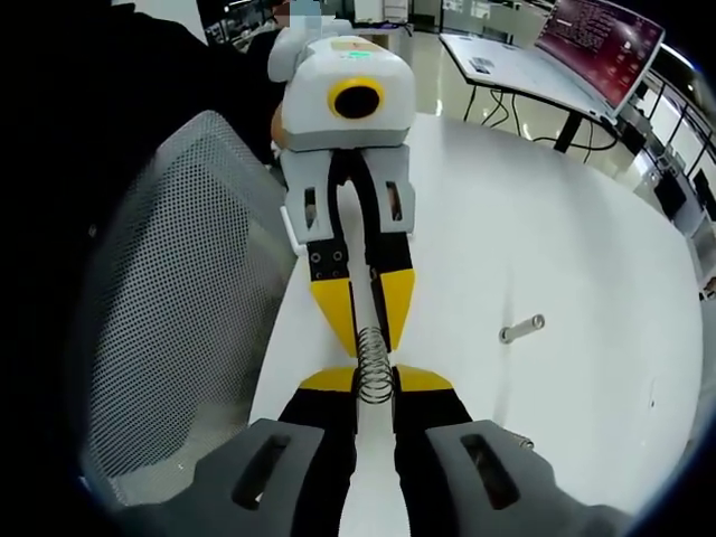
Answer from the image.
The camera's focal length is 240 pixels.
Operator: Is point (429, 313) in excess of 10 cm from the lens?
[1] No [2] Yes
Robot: [2]
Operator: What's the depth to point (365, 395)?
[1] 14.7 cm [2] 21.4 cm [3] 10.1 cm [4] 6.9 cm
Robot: [3]
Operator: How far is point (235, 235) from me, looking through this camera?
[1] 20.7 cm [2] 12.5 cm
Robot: [1]
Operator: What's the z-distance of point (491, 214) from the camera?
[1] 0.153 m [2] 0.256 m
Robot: [2]
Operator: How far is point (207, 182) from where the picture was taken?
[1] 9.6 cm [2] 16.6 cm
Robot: [2]
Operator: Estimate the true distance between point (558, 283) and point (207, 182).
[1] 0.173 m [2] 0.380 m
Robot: [2]
